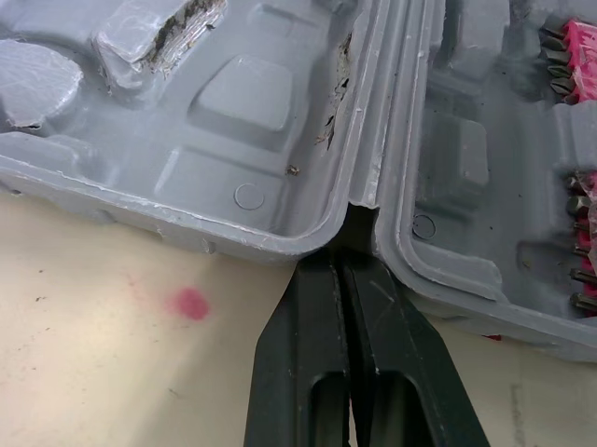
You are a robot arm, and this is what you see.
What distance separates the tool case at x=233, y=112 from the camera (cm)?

The tool case at x=233, y=112 sits about 10.4cm away.

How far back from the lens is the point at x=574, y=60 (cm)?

About 13.0cm.

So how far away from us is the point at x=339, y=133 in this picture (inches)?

Close to 3.7in.

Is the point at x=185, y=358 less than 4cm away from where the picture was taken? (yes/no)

No

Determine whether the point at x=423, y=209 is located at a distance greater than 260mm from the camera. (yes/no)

No

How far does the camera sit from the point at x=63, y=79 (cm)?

9.0cm from the camera.

